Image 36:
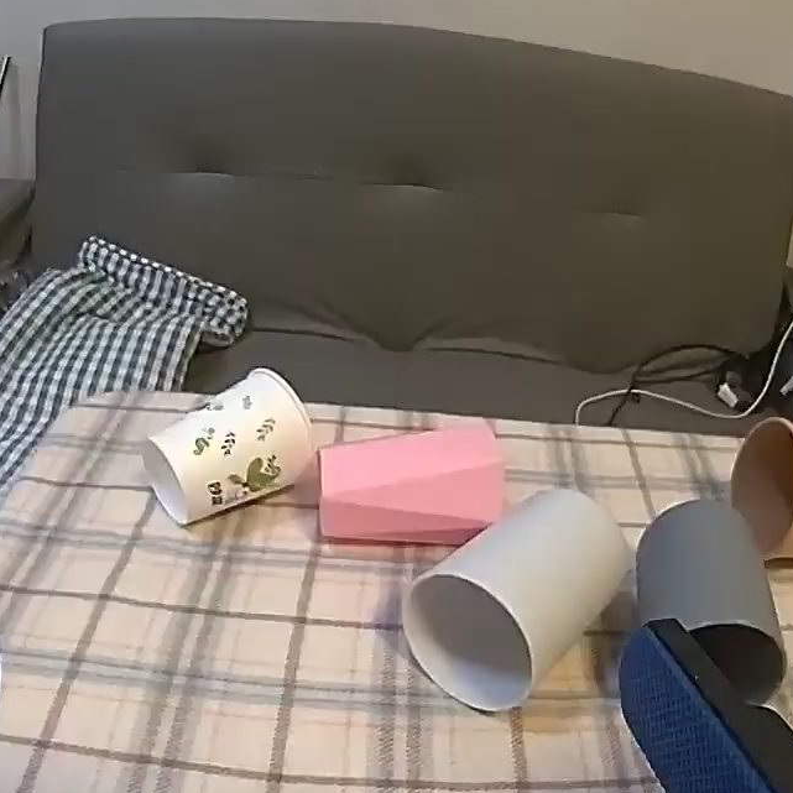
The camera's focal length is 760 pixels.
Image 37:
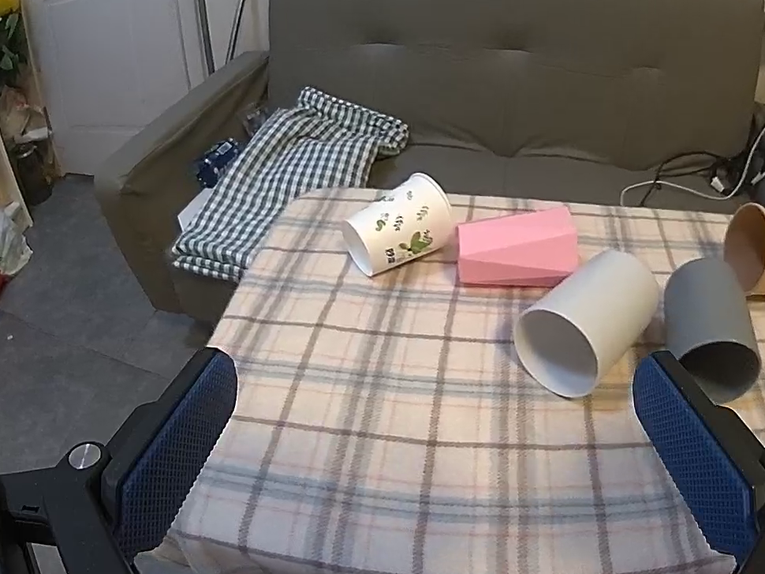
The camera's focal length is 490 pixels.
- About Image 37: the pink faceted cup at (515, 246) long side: 98 millimetres
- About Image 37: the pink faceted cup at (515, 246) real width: 61 millimetres
